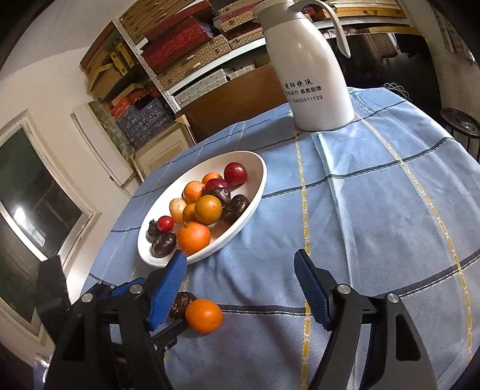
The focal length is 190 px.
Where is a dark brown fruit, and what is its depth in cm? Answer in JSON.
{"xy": [239, 203], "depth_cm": 22.5}
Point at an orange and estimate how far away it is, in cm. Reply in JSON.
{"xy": [204, 316], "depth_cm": 14.7}
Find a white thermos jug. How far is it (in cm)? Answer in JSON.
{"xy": [302, 57], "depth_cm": 23.8}
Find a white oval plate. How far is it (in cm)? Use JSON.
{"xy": [254, 179], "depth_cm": 28.8}
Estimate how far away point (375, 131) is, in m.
0.245
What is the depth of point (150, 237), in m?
0.294
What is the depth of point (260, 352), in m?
0.122
